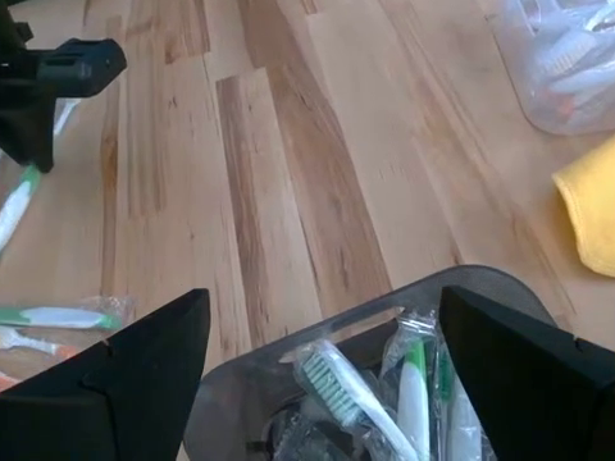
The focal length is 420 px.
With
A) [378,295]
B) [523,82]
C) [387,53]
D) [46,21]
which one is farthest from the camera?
[46,21]

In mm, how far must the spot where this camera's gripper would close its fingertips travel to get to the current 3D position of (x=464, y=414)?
92

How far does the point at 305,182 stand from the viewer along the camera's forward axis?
28.5cm

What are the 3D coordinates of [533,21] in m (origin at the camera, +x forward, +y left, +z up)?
(0.267, -0.144, 0.134)

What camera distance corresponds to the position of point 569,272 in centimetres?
23.0

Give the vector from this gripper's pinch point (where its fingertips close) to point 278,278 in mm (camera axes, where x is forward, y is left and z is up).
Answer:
(147, 25, -11)

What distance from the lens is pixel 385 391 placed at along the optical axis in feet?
0.538

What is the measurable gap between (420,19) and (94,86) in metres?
0.256

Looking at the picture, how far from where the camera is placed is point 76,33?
413 mm

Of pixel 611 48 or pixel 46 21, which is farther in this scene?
pixel 46 21

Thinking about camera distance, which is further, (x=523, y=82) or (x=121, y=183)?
(x=121, y=183)

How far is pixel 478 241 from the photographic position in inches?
9.71

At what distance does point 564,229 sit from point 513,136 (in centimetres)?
7.1

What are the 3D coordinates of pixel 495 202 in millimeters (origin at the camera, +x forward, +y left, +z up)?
(256, -114, 17)

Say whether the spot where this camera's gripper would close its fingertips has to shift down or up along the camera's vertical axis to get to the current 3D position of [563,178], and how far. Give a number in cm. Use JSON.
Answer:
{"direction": "up", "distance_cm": 4.6}

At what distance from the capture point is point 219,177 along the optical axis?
0.300 meters

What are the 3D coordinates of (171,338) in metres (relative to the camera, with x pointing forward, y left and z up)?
(0.077, 0.026, -0.020)

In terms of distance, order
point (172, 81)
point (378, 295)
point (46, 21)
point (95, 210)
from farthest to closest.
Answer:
1. point (46, 21)
2. point (172, 81)
3. point (95, 210)
4. point (378, 295)

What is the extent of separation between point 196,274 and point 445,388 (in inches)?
6.53

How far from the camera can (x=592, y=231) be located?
0.698 ft

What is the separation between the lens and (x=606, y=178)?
21.5 cm

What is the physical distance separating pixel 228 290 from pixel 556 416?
0.210 metres

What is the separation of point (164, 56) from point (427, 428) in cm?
36.3

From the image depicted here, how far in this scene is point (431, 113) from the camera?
29.5 cm

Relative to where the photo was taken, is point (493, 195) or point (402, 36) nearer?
point (493, 195)

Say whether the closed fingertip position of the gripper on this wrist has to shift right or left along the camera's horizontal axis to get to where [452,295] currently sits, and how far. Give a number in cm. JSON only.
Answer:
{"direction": "right", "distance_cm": 2.8}

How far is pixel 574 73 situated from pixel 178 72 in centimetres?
29.8
